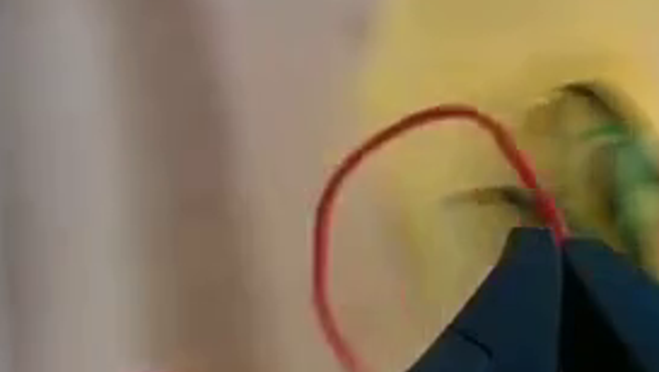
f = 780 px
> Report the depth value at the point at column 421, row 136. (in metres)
0.342 m
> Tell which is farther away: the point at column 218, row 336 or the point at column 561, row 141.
the point at column 561, row 141
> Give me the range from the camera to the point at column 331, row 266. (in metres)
0.313 m
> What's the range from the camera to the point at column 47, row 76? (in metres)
0.308 m
